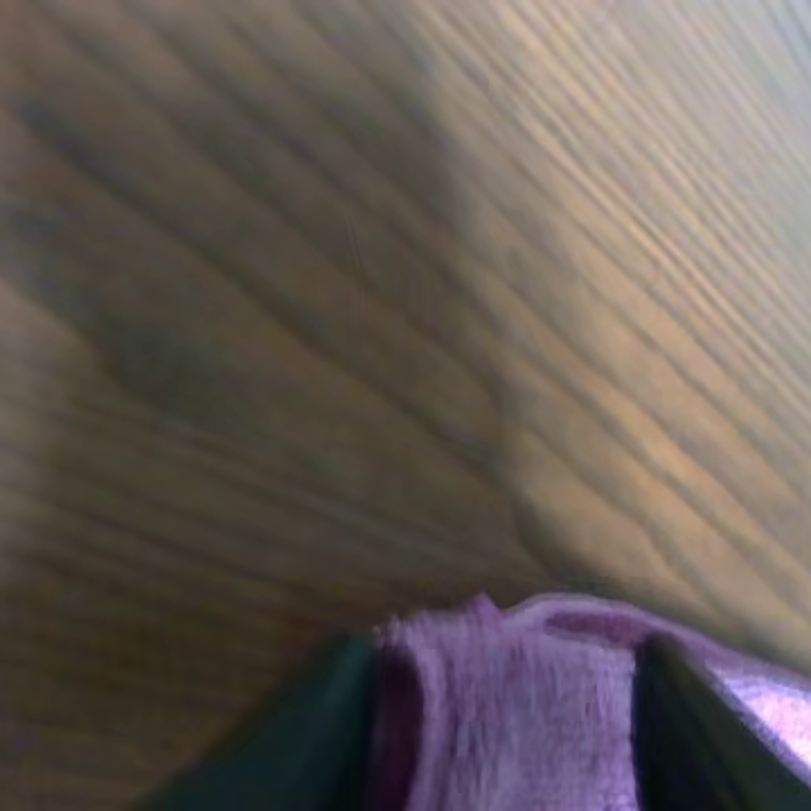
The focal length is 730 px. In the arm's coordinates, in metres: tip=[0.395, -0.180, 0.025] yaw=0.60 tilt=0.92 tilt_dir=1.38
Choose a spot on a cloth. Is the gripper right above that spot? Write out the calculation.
Cloth: pixel (505, 683)
Going straight down, the gripper lands at: (341, 631)
Offset right in the picture ≈ 0.025 m
Offset up in the picture ≈ -0.010 m
Picture right, in the arm's axes = (cos(yaw), sin(yaw)) = (cos(0.60), sin(0.60)) = (0.825, 0.565)
Picture up, in the arm's axes = (-sin(yaw), cos(yaw)) = (-0.565, 0.825)
Move = offset right · picture right + offset up · picture up = 0.025 · (0.825, 0.565) + (-0.010) · (-0.565, 0.825) = (0.026, 0.006) m
Target = tip + move = (0.395, -0.180) + (0.026, 0.006) = (0.421, -0.174) m
Distance to move = √(0.026² + 0.006²) = 0.027 m
Lined up (within 0.02 m)? 0.027 ≥ 0.02, so no
